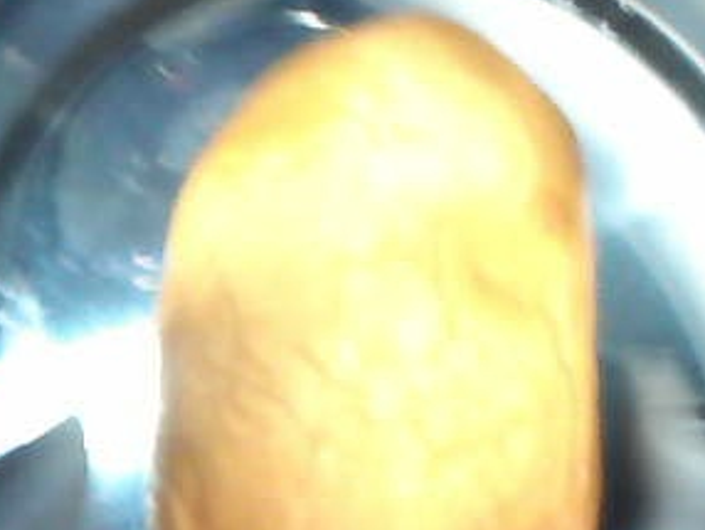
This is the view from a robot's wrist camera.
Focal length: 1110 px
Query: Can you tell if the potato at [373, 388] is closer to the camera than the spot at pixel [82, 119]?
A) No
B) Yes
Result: B
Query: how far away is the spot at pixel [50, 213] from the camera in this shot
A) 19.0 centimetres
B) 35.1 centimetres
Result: A
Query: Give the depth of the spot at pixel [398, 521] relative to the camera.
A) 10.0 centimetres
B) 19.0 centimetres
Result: A
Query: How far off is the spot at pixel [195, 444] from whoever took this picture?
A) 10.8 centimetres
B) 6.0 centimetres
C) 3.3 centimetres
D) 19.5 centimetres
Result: A
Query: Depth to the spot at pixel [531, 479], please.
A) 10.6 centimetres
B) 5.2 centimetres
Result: A
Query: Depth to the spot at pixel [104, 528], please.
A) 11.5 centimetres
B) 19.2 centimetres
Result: A
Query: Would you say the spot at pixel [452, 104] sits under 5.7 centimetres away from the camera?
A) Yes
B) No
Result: B
